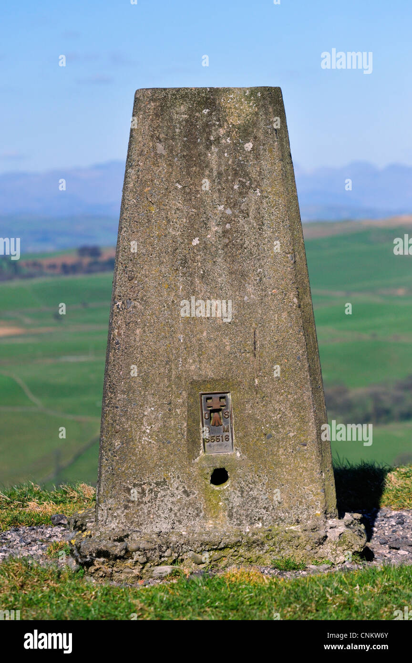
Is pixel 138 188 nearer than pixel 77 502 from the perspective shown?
Yes

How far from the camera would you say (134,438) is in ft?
22.3

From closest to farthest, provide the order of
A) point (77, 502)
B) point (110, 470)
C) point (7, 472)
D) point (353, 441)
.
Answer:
1. point (110, 470)
2. point (77, 502)
3. point (7, 472)
4. point (353, 441)

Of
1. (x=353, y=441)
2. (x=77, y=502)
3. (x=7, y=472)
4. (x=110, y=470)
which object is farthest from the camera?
(x=353, y=441)

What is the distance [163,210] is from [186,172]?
0.43m

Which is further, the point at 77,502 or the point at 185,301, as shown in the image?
the point at 77,502

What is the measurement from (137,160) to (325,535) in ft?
13.3

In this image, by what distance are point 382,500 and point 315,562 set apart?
283cm

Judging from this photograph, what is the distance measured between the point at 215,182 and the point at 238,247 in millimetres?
657

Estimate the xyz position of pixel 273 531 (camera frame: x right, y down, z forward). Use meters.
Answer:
(0.66, 1.93, 6.92)

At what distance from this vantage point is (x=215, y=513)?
6.86 m

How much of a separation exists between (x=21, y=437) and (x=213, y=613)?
6424cm

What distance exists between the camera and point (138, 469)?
6.79m

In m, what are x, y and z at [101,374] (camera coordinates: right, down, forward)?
(-11.52, 4.77, 79.00)

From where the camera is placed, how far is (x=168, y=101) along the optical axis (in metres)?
6.91

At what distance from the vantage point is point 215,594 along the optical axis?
5.96 m

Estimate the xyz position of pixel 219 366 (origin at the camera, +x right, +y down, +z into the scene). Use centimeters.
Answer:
(13, 34, 683)

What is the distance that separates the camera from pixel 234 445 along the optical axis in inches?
270

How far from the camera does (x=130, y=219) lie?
272 inches

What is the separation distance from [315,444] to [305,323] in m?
1.19

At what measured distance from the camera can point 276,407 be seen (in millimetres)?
6895

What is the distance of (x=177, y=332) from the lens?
268 inches
